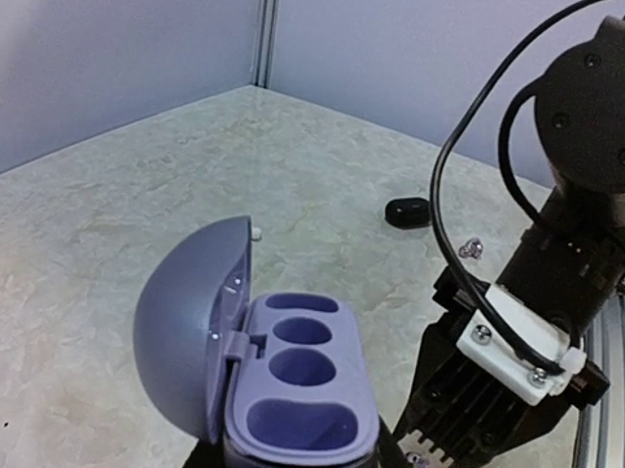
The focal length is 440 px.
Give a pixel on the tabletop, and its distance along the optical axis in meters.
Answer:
[52, 291], 0.347 meters

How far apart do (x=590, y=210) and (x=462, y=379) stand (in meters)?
0.082

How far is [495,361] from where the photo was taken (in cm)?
13.4

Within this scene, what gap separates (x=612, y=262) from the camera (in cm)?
17.7

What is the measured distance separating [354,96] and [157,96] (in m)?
0.399

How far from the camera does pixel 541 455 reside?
283 millimetres

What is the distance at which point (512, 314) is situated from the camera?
158 mm

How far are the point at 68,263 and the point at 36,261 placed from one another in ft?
0.110

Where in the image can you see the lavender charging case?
(298,414)

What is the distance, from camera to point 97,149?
572mm

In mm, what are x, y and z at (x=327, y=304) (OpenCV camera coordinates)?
(4, 18, 110)

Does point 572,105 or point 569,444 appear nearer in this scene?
point 572,105

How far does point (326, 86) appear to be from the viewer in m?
0.905

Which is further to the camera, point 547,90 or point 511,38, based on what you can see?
point 511,38

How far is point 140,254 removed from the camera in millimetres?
410

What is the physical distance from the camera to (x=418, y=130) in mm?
840

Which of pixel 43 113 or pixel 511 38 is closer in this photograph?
pixel 43 113

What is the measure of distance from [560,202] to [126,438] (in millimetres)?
294

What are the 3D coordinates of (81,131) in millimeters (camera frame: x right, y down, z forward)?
(-358, -155, 605)
